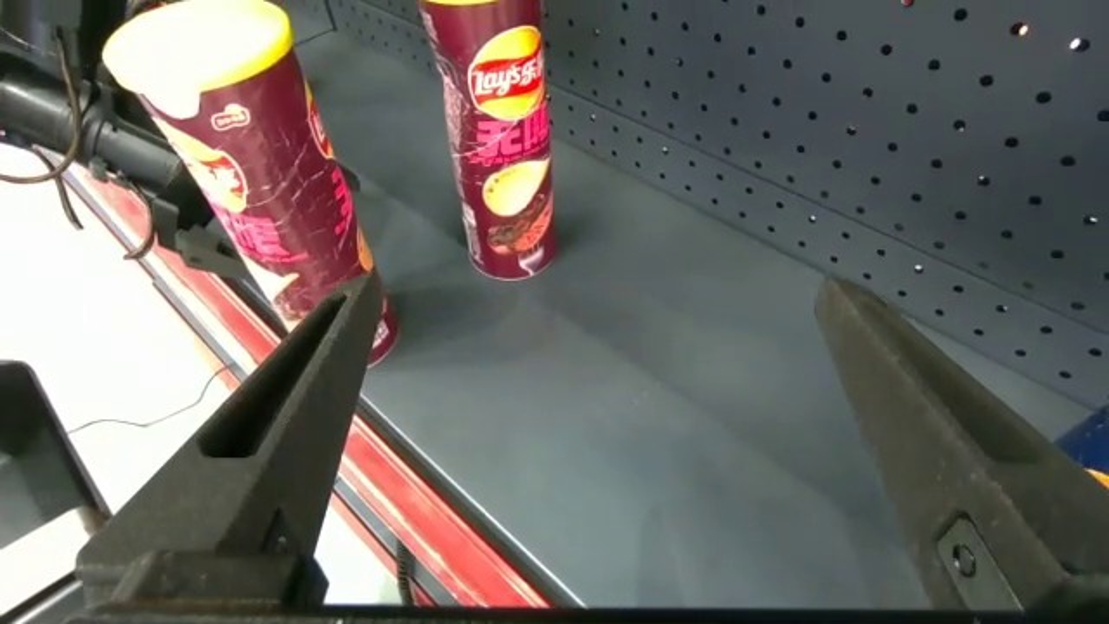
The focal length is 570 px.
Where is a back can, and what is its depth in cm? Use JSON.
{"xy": [503, 141], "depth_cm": 31.5}
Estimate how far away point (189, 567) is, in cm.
6.1
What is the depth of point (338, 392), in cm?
9.7
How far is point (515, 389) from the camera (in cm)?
34.9
